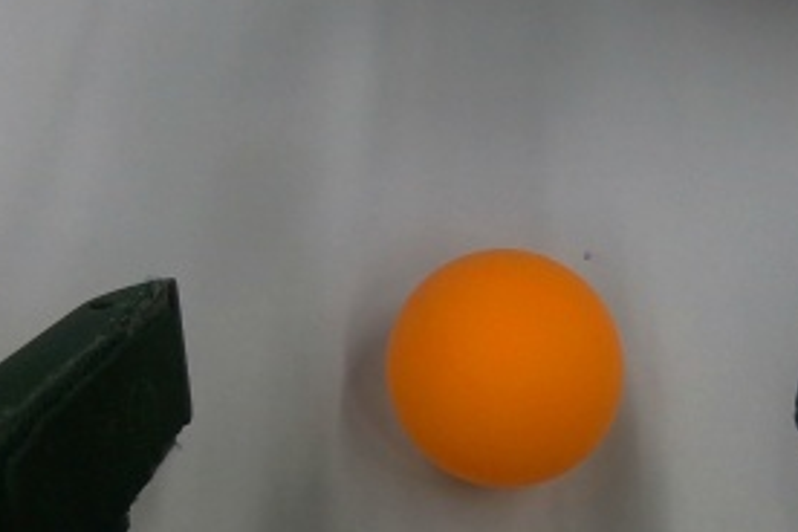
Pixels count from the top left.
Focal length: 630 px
1. Do you know how wide the orange ball seen at (507, 354) is?
roughly 3.9cm
